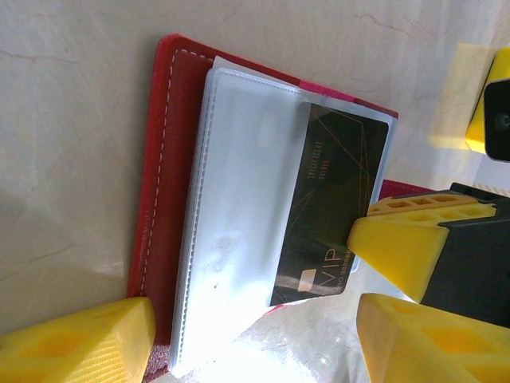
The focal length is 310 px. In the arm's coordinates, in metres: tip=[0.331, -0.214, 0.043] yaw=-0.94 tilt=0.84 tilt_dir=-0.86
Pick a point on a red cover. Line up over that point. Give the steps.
Red cover: pixel (183, 61)
Going straight down, the gripper lands at: (221, 290)
Gap right in the image ≈ -0.004 m
Gap up in the image ≈ 0.069 m
Image right, in the arm's axes = (cos(yaw), sin(yaw)) = (cos(-0.94), sin(-0.94)) = (0.590, -0.808)
Image up, in the arm's axes = (-sin(yaw), cos(yaw)) = (0.808, 0.590)
Move = gap right × image right + gap up × image up = -0.004 × (0.590, -0.808) + 0.069 × (0.808, 0.590) = (0.053, 0.044) m
Target = tip + move = (0.331, -0.214) + (0.053, 0.044) = (0.384, -0.170) m
Distance to move = √(0.053² + 0.044²) = 0.069 m
Lined up already (within 0.02 m)? 0.069 ≥ 0.02, so no
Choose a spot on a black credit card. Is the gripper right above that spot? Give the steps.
Black credit card: pixel (344, 143)
Going straight down, the gripper lands at: (221, 290)
Gap right in the image ≈ 0.062 m
Gap up in the image ≈ 0.038 m
Image right, in the arm's axes = (cos(yaw), sin(yaw)) = (cos(-0.94), sin(-0.94)) = (0.590, -0.808)
Image up, in the arm's axes = (-sin(yaw), cos(yaw)) = (0.808, 0.590)
Move = gap right × image right + gap up × image up = 0.062 × (0.590, -0.808) + 0.038 × (0.808, 0.590) = (0.067, -0.028) m
Target = tip + move = (0.331, -0.214) + (0.067, -0.028) = (0.398, -0.242) m
Distance to move = √(0.067² + (-0.028)²) = 0.073 m
Lined up (within 0.02 m)? 0.073 ≥ 0.02, so no
